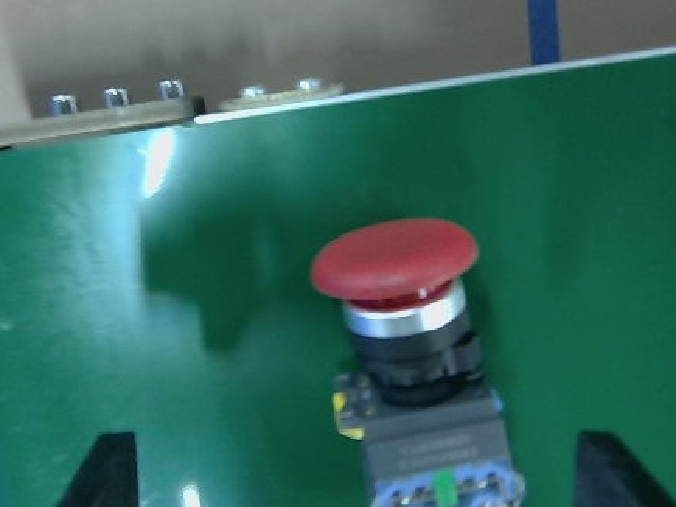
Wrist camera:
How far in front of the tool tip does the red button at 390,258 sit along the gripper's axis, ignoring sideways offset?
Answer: 2.2 centimetres
